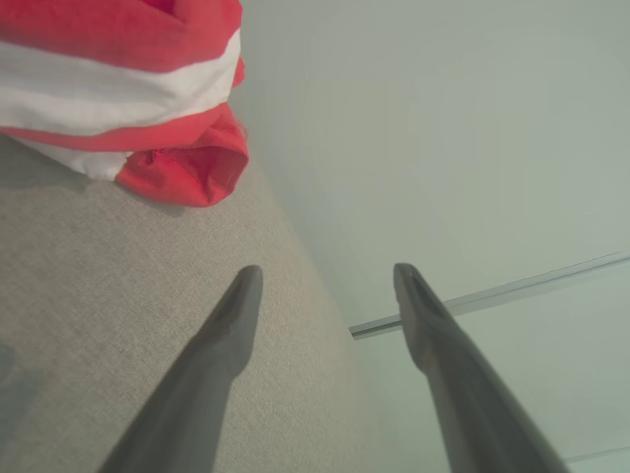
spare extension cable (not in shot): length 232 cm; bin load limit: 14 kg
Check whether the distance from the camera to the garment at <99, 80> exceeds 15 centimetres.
Nope.
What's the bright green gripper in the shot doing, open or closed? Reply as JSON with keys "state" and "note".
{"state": "open", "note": "the gripper fingers are dark grey, not bright green"}
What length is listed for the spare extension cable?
232 cm
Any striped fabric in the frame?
Yes, there is.
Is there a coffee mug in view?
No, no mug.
